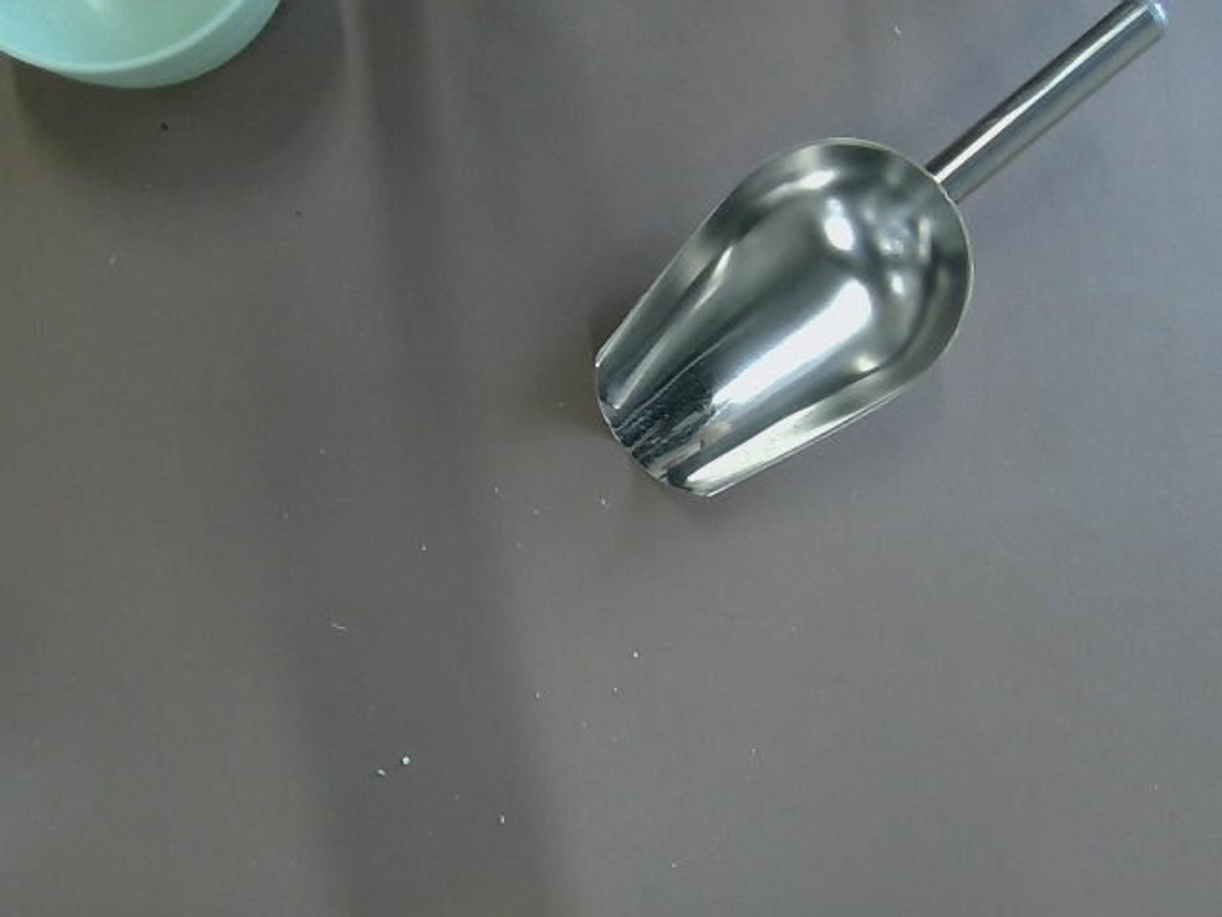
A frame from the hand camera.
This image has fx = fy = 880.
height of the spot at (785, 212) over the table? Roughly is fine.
Its height is 3 centimetres.

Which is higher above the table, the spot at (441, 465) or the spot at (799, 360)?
The spot at (799, 360) is higher.

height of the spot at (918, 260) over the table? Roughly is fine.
It's 3 centimetres up.

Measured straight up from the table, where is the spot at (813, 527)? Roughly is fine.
It's 0 centimetres up.

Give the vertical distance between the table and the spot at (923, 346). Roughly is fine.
It's 3 centimetres up.

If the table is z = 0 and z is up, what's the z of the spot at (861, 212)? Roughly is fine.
Its height is 3 centimetres.

